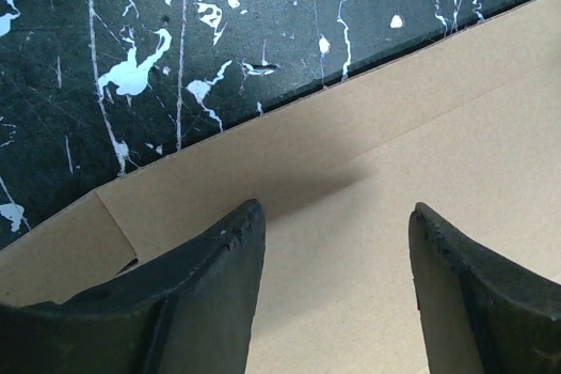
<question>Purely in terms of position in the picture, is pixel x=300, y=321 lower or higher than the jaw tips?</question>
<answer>lower</answer>
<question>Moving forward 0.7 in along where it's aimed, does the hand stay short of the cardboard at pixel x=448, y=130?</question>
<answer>yes</answer>
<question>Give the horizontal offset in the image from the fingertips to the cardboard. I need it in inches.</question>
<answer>1.7 in to the right</answer>
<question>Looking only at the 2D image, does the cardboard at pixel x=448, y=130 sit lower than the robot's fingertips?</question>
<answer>no</answer>
